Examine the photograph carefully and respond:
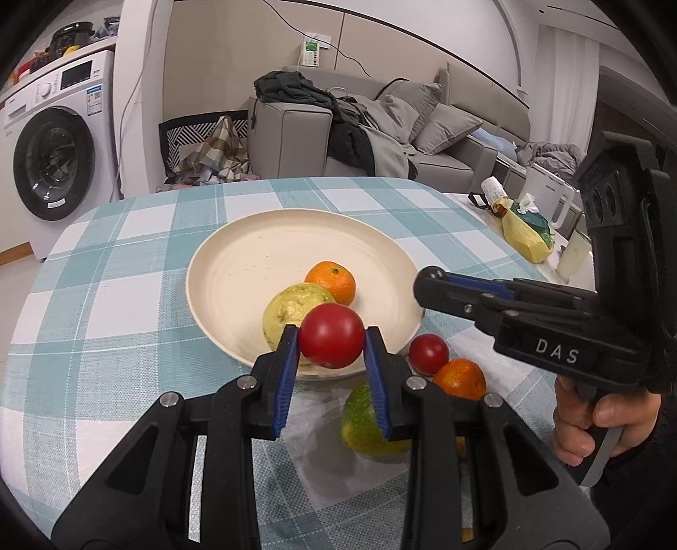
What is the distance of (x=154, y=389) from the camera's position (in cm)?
13.0

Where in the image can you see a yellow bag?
(527, 233)

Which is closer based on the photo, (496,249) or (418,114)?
(496,249)

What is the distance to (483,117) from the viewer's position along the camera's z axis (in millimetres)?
1846

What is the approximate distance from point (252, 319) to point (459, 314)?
14.4cm

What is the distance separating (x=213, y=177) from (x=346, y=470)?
1.415m

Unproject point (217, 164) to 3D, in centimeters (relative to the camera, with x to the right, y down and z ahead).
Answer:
(-60.2, -53.5, 121.4)

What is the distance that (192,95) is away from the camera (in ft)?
3.527

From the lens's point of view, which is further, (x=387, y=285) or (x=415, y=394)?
(x=387, y=285)

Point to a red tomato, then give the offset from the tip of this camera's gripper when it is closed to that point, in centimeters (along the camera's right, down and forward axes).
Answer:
[332,336], offset (0.1, -0.5, -2.3)

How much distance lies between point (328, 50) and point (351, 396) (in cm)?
174.6

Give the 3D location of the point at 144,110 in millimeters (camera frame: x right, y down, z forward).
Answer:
(-734, -606, 683)

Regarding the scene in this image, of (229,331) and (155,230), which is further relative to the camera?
(155,230)

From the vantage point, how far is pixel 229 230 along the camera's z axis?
24.0 cm

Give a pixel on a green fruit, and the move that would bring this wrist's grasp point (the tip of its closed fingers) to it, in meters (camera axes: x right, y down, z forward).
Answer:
[360, 427], offset (0.014, 0.044, -0.023)

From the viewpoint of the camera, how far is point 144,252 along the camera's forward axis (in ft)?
0.753

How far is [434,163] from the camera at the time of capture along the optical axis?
3.823ft

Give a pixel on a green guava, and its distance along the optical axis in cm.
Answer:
(292, 309), 14.4 cm

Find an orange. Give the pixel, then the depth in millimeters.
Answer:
(331, 281), 189 millimeters

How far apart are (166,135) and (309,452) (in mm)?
1544

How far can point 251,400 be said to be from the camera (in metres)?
0.072

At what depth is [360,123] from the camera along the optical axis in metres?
1.021

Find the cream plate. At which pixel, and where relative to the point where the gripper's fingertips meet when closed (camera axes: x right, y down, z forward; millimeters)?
[254, 258], offset (-73, -41, 111)
